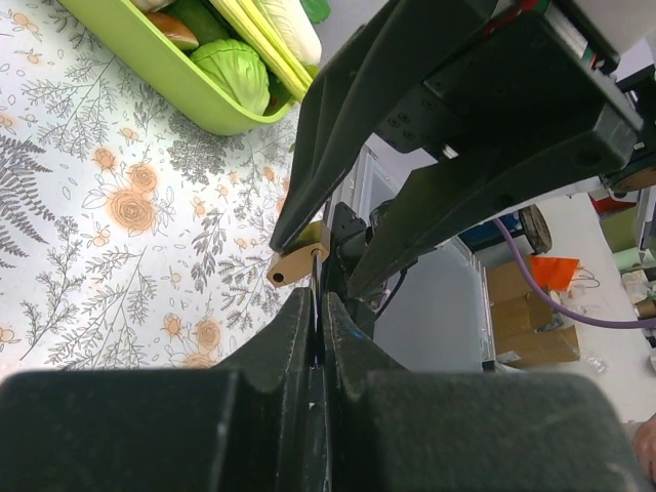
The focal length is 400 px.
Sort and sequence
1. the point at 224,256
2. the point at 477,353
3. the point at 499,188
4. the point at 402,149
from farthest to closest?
the point at 477,353 > the point at 224,256 > the point at 402,149 > the point at 499,188

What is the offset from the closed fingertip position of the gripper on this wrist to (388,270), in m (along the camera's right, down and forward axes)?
(0.032, -0.009, 0.032)

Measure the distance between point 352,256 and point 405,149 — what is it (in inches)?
15.20

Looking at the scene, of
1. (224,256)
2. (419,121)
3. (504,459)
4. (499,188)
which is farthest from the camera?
(224,256)

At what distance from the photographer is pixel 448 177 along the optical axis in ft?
0.56

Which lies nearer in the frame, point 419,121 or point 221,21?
point 419,121

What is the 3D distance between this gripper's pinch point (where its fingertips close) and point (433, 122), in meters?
0.09

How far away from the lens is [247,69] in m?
0.44

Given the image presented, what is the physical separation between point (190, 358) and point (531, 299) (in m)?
2.14

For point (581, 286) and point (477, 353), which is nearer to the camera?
point (477, 353)

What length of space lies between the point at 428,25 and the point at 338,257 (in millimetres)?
481

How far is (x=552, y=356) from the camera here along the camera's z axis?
1985 mm

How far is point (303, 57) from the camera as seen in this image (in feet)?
1.66

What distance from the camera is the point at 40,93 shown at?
1.181 feet

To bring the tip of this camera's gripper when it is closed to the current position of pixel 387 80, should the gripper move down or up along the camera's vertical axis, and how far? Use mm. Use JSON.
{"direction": "up", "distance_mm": 74}

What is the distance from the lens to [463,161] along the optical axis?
16.8cm

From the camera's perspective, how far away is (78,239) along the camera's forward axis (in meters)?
0.34

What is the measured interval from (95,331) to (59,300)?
0.04 metres

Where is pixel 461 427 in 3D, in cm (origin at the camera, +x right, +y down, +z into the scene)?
(1.1, 1.4, 3.1)

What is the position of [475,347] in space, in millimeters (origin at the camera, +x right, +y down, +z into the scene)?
(335, 212, 865)

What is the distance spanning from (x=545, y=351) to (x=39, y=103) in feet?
7.32

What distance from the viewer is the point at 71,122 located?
1.219 feet

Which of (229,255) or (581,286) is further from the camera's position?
(581,286)

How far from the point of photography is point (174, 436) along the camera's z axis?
0.103 feet

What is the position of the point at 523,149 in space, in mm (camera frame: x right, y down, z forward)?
(73, -36, 143)

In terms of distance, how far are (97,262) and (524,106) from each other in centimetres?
34.1

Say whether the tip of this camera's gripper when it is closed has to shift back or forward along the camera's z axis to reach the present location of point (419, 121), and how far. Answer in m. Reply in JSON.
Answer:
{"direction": "forward", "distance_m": 0.024}
